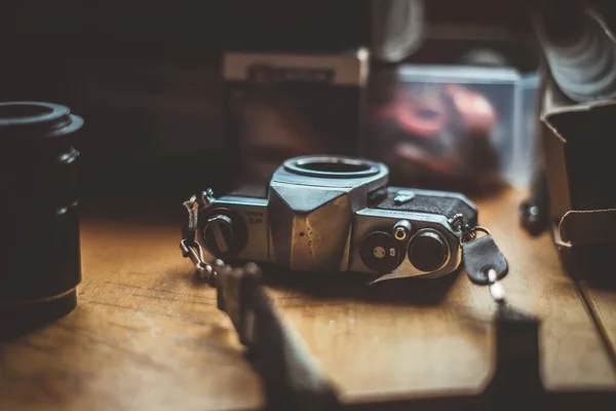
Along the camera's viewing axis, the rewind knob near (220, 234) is 609 millimeters out.
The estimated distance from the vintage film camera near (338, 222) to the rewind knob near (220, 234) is 61 millimeters.
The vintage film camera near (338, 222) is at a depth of 595 millimeters.
